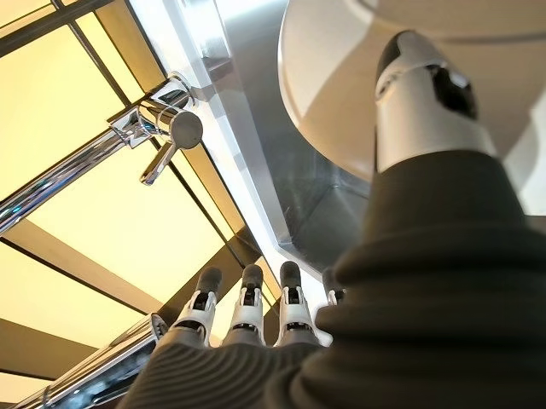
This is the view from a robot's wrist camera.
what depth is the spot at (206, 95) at 12.7 in.
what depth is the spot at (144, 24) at 11.6 in.
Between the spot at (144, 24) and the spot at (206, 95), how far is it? 3.8 in.
